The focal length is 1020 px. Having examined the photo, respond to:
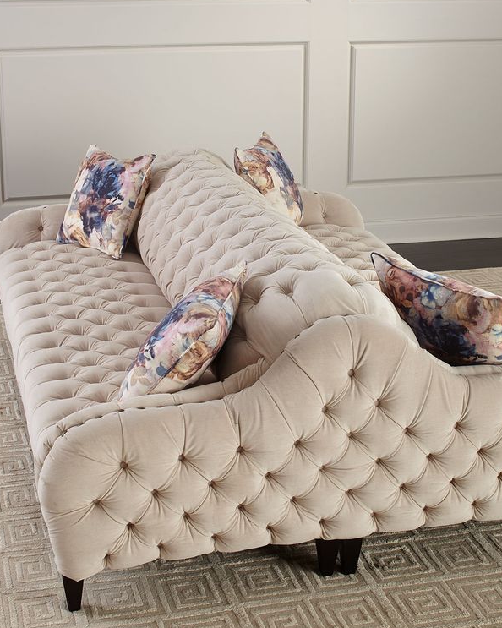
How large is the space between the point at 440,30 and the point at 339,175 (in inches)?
36.7

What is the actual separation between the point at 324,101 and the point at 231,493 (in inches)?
131

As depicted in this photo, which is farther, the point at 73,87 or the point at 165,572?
the point at 73,87

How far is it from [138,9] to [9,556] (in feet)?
10.1

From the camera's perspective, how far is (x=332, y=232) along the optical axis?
417cm

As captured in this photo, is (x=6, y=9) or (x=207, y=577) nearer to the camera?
(x=207, y=577)

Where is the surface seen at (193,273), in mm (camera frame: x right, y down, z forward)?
(-172, -123, 3075)

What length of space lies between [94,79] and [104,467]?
3.12m

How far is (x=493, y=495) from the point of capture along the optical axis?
260 centimetres

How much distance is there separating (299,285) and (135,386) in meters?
0.46

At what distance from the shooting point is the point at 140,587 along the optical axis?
8.41ft

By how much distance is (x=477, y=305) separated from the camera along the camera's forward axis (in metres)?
2.48

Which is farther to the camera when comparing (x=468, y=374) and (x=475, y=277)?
(x=475, y=277)

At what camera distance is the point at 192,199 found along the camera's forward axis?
11.6ft

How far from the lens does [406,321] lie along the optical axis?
2608 mm

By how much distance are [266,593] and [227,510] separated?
0.93 ft

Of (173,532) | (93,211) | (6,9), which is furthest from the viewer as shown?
(6,9)

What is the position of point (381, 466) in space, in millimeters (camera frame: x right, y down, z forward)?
(319, 374, 2487)

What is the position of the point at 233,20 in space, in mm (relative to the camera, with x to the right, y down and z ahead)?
(-87, -1469, 5070)

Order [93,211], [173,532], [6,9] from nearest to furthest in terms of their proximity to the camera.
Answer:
1. [173,532]
2. [93,211]
3. [6,9]

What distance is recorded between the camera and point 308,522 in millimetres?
2486

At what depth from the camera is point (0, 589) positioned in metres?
2.56

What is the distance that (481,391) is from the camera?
249 cm
